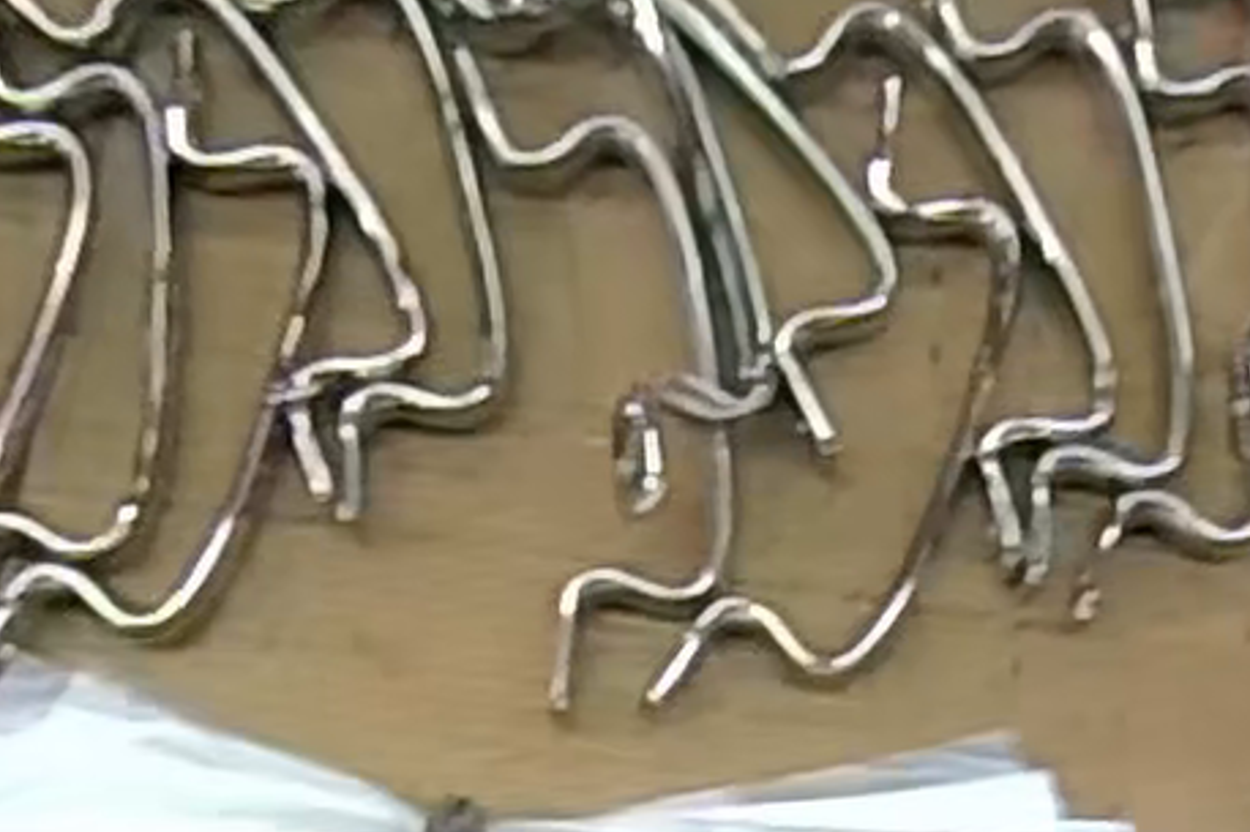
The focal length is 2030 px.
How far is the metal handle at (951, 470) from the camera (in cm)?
38.1
